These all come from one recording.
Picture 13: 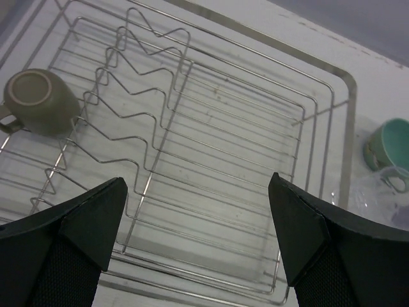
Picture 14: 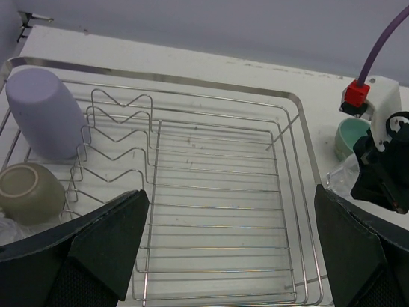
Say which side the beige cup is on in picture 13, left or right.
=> left
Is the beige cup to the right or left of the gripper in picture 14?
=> left
